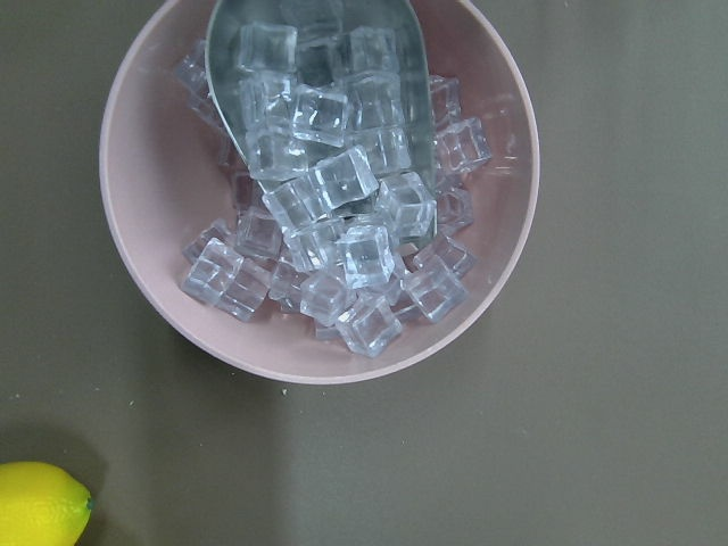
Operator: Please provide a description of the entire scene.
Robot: A round pink bowl filled with clear, ice-like cubes rests on a plain grey-brown surface, viewed from above. A grey scoop lies in the bowl and holds some of the cubes. Part of a yellow lemon is visible in the lower left corner.
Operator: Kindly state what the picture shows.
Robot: The picture shows a pink bowl of clear cubes with a grey scoop in it, and a partly visible lemon nearby on a grey-brown surface.
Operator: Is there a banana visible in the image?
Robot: No, there is no banana visible in the image.
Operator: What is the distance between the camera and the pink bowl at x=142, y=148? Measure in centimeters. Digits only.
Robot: 25.9
